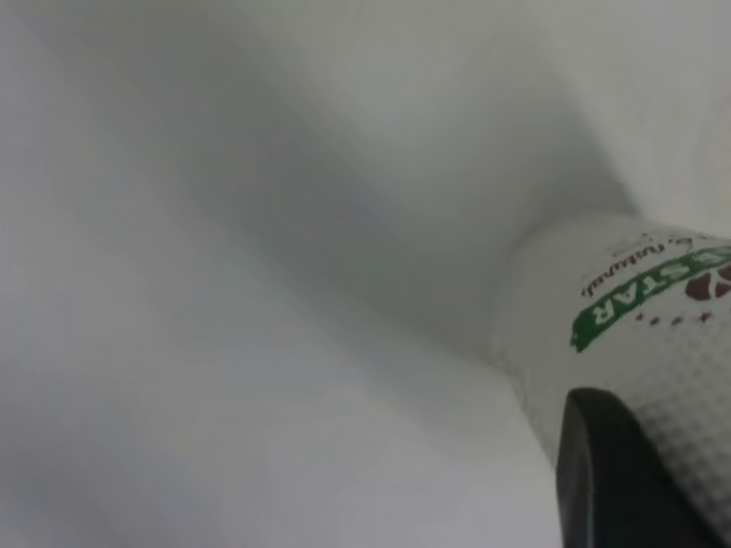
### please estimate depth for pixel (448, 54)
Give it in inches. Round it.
The camera is 8 in from pixel (448, 54).

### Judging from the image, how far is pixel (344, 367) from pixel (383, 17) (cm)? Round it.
The distance is about 11 cm.

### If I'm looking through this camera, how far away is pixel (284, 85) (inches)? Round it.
The depth is 8 in.

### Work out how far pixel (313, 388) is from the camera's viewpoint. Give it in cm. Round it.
I'd estimate 23 cm.

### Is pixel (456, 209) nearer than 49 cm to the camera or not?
Yes.

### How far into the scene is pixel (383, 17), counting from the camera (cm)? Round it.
The camera is 20 cm from pixel (383, 17).

